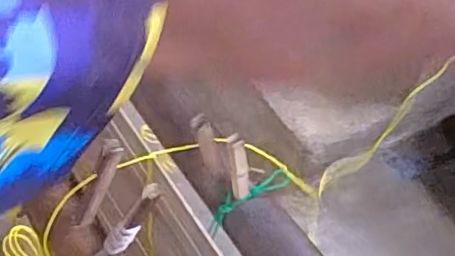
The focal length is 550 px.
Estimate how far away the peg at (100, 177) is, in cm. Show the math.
Opposite edges: (117, 139), (83, 227)
Real size ≈ 7.2 cm
Size in the image = √((117 - 83)² + (227 - 139)²) = 94 px
Depth = focal length × real size / size in the image = 550 × 7.2 / 94 = 42.1 cm
